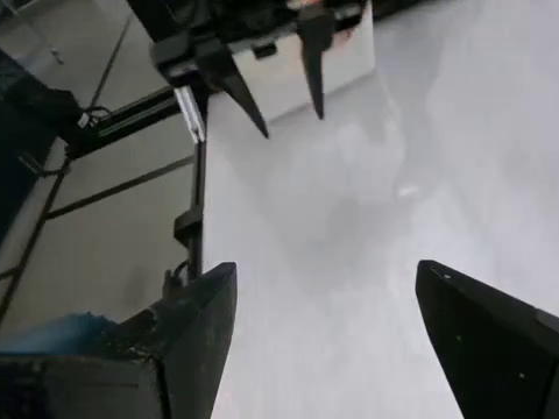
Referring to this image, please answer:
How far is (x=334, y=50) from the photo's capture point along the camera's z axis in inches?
18.00

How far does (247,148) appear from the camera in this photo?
1.658 feet

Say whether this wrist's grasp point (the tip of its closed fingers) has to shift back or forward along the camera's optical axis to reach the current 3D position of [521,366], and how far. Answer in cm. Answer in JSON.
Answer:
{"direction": "back", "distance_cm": 4.5}

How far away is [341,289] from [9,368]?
1.004 ft

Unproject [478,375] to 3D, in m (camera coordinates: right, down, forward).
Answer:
(0.041, 0.034, 0.076)

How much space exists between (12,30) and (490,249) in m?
5.146

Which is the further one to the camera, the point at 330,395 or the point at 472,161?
the point at 472,161

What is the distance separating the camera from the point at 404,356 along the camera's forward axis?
272 millimetres

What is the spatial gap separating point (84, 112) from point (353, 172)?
52.1 cm

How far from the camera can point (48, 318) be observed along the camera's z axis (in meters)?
1.697

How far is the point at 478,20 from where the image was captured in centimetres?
48.6

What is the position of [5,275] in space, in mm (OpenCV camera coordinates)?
(-1458, 350, 2024)

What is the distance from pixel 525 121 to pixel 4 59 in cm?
330.7

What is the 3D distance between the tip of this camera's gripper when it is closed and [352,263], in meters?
0.237

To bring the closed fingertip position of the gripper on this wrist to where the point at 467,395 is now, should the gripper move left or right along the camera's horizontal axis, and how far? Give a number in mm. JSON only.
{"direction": "right", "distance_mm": 27}

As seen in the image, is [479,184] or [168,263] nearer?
[479,184]

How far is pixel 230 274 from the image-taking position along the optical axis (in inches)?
3.78

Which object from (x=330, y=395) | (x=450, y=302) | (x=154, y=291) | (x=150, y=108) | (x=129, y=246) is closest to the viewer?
(x=450, y=302)

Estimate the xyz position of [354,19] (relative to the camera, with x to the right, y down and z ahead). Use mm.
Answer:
(68, -172, 338)

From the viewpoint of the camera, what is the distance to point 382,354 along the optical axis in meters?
0.279

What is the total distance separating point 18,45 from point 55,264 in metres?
3.215

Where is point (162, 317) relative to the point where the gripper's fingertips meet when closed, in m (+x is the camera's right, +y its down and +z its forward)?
(-0.035, 0.001, -0.038)

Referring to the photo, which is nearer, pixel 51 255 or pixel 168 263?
pixel 168 263

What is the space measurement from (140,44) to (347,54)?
348.7cm

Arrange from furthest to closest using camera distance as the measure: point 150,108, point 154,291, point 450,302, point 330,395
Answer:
point 154,291 > point 150,108 > point 330,395 > point 450,302

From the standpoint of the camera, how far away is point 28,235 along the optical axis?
2.190 metres

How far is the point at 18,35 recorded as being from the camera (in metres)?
4.034
